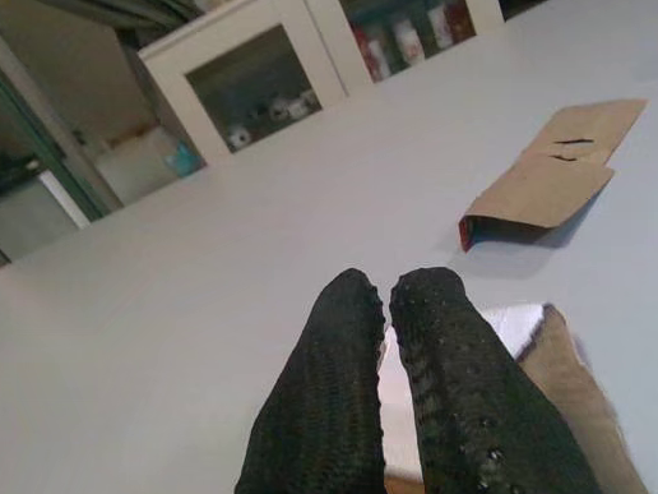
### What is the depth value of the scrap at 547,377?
Somewhere near 5.6 inches.

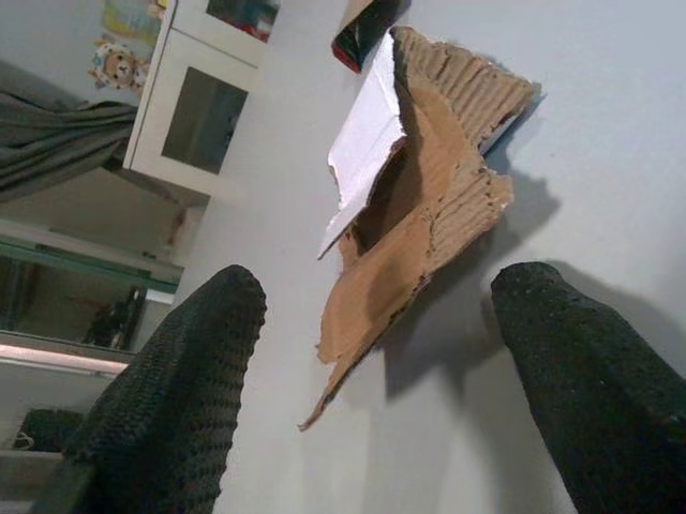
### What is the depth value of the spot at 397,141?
Somewhere near 5.7 inches.

